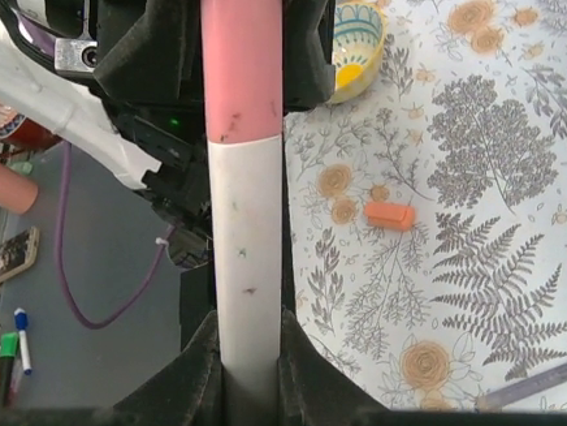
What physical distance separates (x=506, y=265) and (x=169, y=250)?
379mm

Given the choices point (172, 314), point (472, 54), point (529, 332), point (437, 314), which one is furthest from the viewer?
point (172, 314)

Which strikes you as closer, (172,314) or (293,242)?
(293,242)

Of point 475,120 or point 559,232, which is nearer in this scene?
point 559,232

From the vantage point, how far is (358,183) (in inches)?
20.90

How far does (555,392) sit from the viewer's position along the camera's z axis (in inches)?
14.18

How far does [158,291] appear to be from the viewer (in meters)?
0.609

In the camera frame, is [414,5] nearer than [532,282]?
No

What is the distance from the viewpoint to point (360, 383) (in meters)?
0.433

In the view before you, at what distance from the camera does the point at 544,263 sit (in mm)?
405

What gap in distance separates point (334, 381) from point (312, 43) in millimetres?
63

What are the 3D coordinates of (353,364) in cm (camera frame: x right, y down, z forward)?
(6.1, 13.3, 44.4)

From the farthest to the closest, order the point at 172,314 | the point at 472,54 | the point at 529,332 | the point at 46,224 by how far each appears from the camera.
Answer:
the point at 46,224 > the point at 172,314 > the point at 472,54 > the point at 529,332

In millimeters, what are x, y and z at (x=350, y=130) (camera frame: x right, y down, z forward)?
(72, -88, 568)

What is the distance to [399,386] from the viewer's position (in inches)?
16.37

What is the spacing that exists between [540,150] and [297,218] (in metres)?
0.236

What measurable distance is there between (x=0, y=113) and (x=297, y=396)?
927mm

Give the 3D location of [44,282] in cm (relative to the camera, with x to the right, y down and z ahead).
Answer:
(-35.7, 10.3, 74.1)

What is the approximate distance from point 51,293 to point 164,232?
0.217 metres

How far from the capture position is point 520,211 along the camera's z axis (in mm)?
433

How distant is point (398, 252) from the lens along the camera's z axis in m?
0.472

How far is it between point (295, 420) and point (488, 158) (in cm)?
44.6

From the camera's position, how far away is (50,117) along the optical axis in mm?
411
